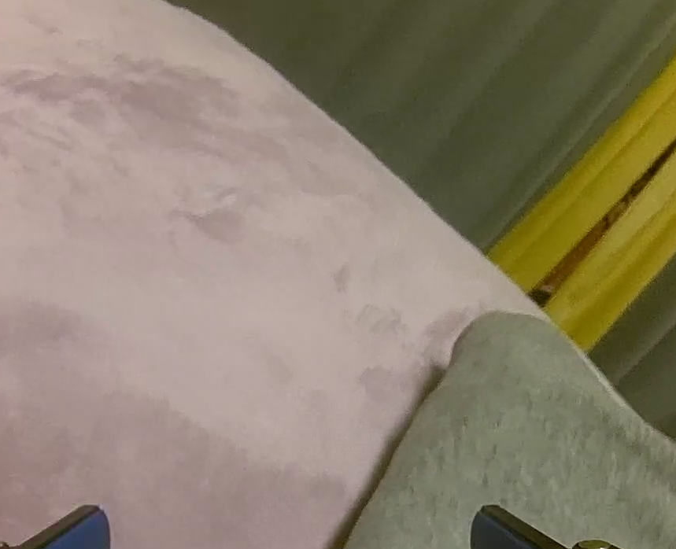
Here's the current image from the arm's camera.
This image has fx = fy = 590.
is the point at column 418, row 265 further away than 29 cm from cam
yes
